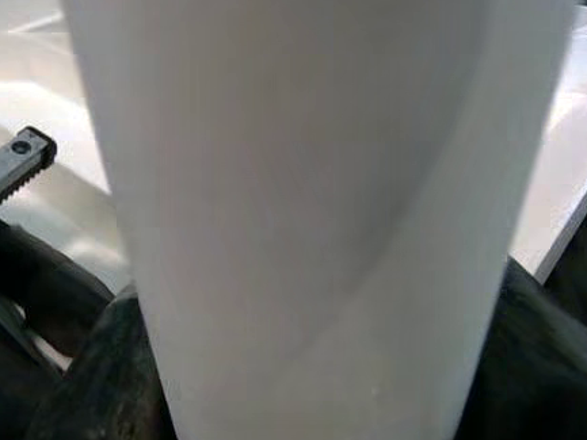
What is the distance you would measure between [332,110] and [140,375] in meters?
0.037

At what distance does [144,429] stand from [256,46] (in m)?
0.041

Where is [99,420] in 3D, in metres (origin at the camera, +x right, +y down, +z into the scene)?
(-0.020, 0.021, 0.057)

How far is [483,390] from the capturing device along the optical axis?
0.206 ft

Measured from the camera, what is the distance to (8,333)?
132 mm

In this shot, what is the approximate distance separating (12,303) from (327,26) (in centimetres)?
12.3

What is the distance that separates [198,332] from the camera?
0.051 metres

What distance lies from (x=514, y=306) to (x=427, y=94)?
32 millimetres

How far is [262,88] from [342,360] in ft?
0.086

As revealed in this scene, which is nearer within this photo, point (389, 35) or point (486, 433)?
point (389, 35)

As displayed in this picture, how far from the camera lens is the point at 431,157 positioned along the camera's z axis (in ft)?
0.162

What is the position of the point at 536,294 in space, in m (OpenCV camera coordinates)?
(0.028, 0.009, 0.068)

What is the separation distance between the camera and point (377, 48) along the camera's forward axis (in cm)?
4.2

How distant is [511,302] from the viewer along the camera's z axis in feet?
0.218

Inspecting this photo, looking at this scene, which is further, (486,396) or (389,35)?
(486,396)

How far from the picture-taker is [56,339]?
5.18 inches

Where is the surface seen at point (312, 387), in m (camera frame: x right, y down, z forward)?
(0.002, 0.016, 0.053)

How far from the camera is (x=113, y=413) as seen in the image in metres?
0.057

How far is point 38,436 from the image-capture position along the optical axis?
0.183 ft
